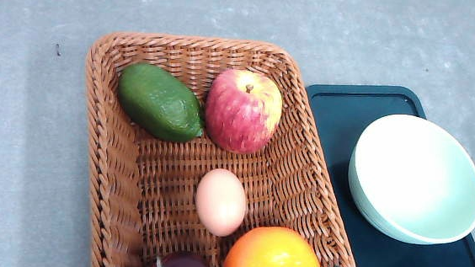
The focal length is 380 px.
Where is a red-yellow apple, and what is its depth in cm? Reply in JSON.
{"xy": [244, 103], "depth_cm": 32.7}
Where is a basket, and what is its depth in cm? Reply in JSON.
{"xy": [145, 177], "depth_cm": 35.3}
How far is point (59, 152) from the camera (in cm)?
35.4
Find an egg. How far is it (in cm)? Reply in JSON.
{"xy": [220, 196], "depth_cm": 32.3}
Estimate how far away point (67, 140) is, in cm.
36.1
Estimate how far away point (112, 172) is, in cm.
30.2
